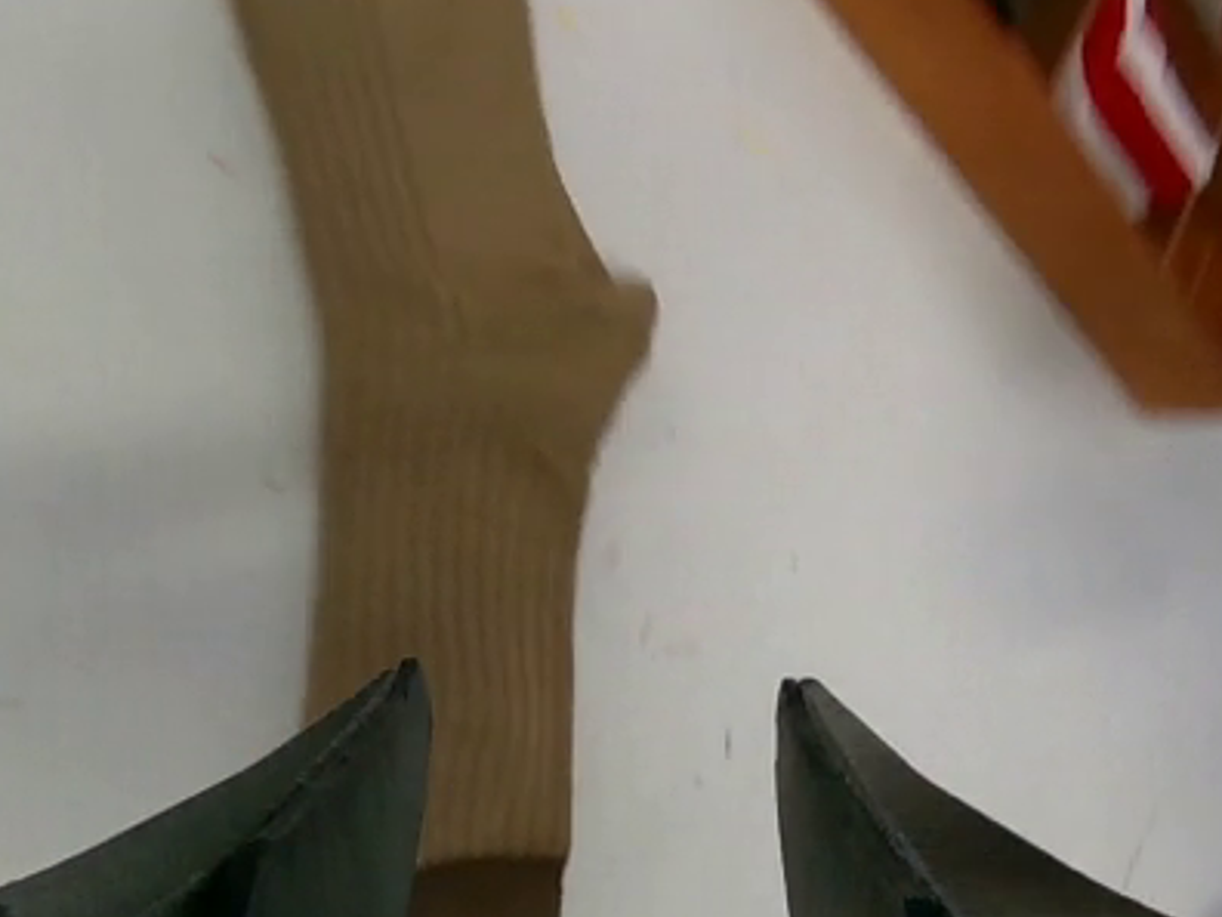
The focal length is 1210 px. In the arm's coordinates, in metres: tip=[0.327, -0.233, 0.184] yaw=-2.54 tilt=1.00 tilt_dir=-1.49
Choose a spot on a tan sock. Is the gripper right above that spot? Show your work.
Tan sock: at (482, 347)
Where the gripper would land: (182, 590)
Error right in the image ≈ 0.074 m
Error up in the image ≈ 0.061 m
Image right, in the arm's axes = (cos(yaw), sin(yaw)) = (cos(-2.54), sin(-2.54)) = (-0.824, -0.566)
Image up, in the arm's axes = (-sin(yaw), cos(yaw)) = (0.566, -0.824)
Move = error right × image right + error up × image up = 0.074 × (-0.824, -0.566) + 0.061 × (0.566, -0.824) = (-0.026, -0.092) m
Target = tip + move = (0.327, -0.233) + (-0.026, -0.092) = (0.301, -0.325) m
Distance to move = √((-0.026)² + (-0.092)²) = 0.096 m
Lined up (within 0.02 m)? 0.096 ≥ 0.02, so no
